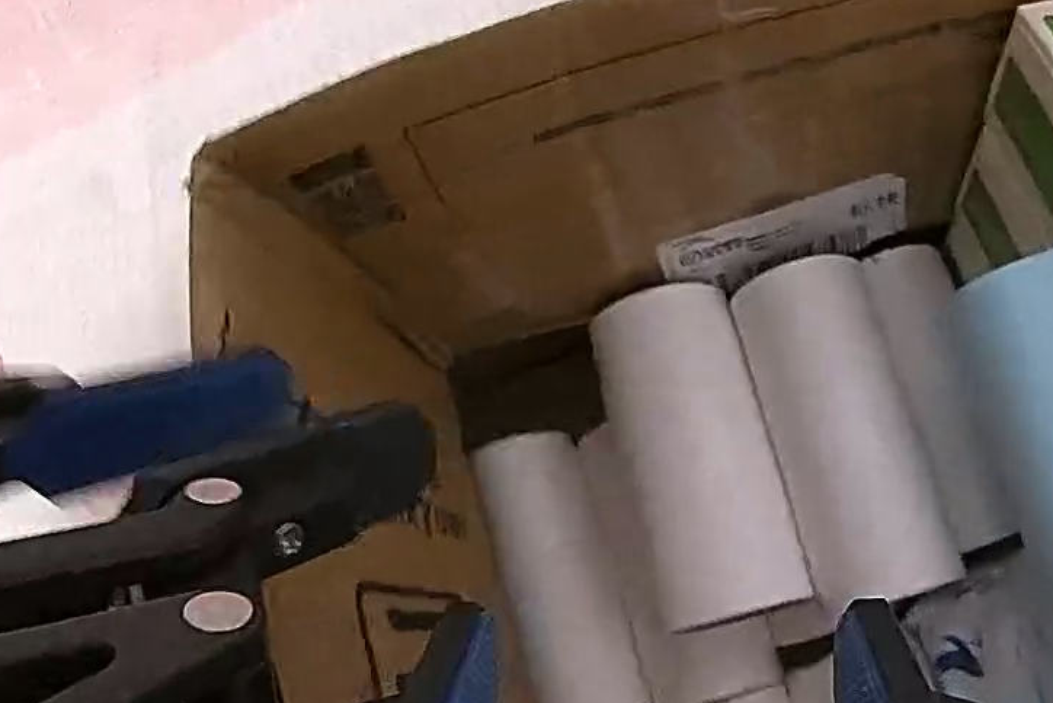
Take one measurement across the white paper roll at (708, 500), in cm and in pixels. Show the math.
Actual size ≈ 9.6 cm
Opposite edges: (654, 289), (739, 617)
Size in the image = sqrt((739 - 654)^2 + (617 - 289)^2) = 339 px
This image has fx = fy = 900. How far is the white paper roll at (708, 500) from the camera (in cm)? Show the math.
Depth = focal length * actual size / size in the image = 900 * 9.6 / 339 = 25.5 cm
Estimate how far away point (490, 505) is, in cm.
26.8
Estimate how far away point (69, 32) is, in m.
0.364
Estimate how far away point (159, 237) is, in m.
0.313
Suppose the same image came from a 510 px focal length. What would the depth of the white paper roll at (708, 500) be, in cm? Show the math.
Depth = focal length * actual size / size in the image = 510 * 9.6 / 339 = 14.4 cm
